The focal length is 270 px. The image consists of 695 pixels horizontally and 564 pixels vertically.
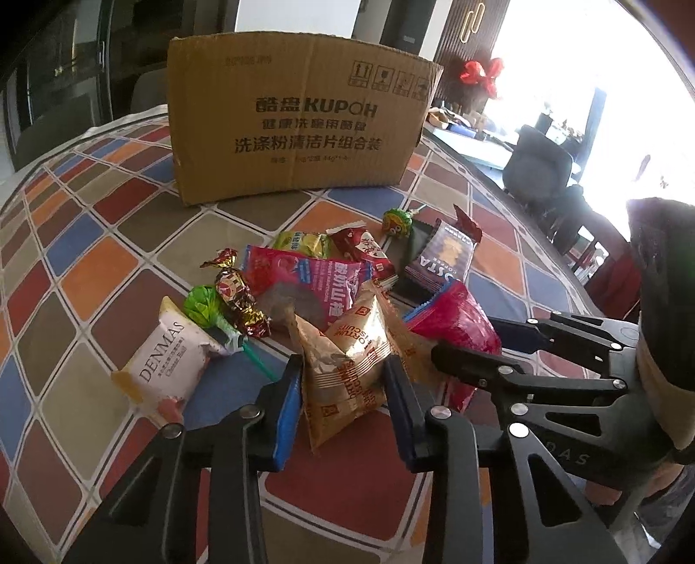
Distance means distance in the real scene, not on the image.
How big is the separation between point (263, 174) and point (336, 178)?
0.234 feet

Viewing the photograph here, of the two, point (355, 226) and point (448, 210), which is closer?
point (355, 226)

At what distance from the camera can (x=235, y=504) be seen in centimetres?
4.2

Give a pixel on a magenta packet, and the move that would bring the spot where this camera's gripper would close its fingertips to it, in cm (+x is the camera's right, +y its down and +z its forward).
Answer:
(460,329), offset (6.5, -1.5, 1.0)

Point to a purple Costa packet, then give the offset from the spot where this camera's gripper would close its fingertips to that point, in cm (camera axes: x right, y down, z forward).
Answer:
(439, 260), offset (7.1, -6.1, 5.9)

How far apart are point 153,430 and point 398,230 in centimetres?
22.2

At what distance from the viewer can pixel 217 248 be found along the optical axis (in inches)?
7.11

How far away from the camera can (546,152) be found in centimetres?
85.0

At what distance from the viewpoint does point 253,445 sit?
2.57 inches

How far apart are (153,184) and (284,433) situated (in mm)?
289

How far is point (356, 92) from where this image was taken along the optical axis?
0.167 metres

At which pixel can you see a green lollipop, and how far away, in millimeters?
[398,221], 210 millimeters

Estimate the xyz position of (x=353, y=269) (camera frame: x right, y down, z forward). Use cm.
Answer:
(0.6, -1.6, 16.7)

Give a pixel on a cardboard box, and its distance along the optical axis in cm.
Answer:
(300,126), 17.9 cm

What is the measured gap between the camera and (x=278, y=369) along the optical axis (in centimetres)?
13.9

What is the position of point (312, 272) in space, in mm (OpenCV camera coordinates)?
(-19, -14, 159)

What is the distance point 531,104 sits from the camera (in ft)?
6.650

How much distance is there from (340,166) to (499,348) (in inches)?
7.92

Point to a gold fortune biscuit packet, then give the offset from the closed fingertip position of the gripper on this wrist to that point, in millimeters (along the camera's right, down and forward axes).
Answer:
[352,355], offset (3, -11, -27)

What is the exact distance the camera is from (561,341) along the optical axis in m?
0.121

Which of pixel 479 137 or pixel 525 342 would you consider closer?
pixel 525 342

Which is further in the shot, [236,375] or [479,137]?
[479,137]
